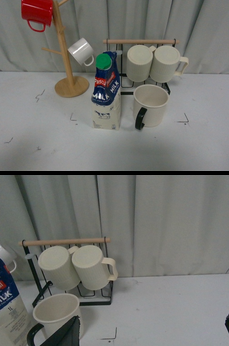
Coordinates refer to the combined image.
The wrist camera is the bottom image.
To get my fingers lined up with the cup at (57, 312), which way and how far do I move sideways (millimetres)? Number only. Positive means right. -> -188
In this image, is the milk at (4, 312) less than 230mm from the tips of the fingers? -> no
Give me the depth of the cup at (57, 312). Report lengths in millimetres. Number only. -> 430
